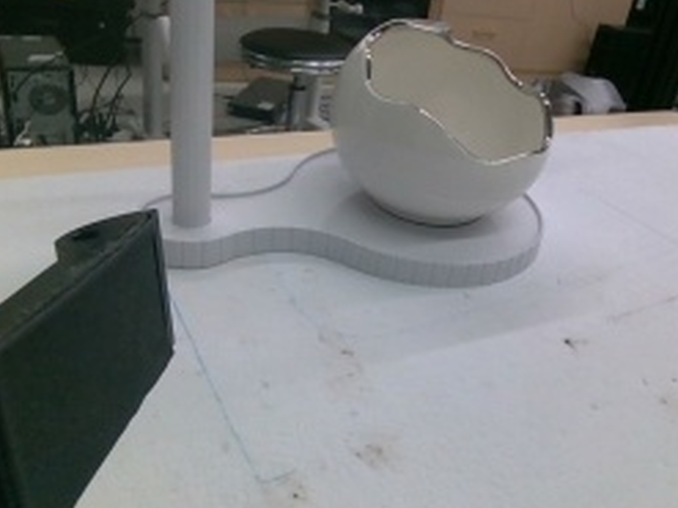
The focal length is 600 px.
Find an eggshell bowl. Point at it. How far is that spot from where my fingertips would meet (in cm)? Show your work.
Where the fingertips would meet: pixel (447, 237), depth ≈ 11.2 cm
Eggshell bowl: pixel (470, 157), depth ≈ 30.7 cm
Ahead = object depth - fingertip depth = 30.7 - 11.2 = 19.5 cm
Right of the fingertips ≈ 3.1 cm
Down from the fingertips ≈ -2.9 cm
Straight-line distance = √(ahead² + right² + down²) = √(19.5² + 3.1² + (-2.9)²) = 20.0 cm
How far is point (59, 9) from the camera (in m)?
2.33
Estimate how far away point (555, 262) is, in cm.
38.1
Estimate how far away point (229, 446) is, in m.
0.21
